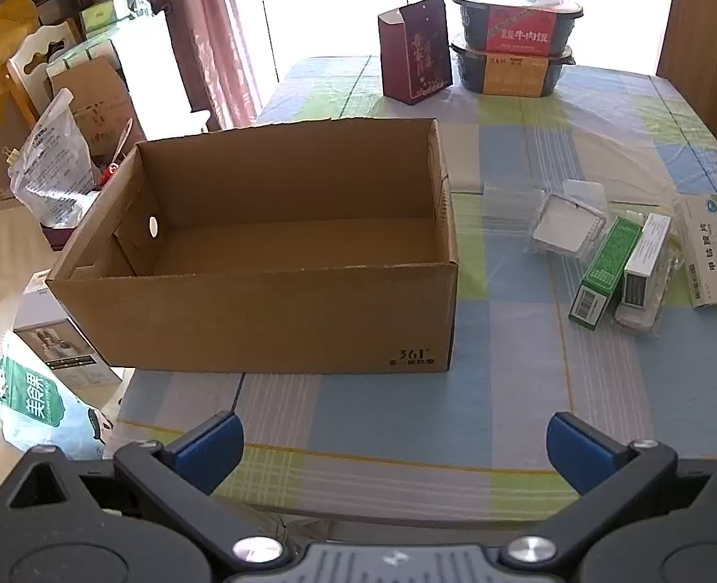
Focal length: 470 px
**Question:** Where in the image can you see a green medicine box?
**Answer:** (601, 271)

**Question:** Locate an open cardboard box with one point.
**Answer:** (255, 317)

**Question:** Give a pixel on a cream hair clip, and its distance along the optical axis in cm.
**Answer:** not visible

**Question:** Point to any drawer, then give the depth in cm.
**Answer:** can't see any drawer

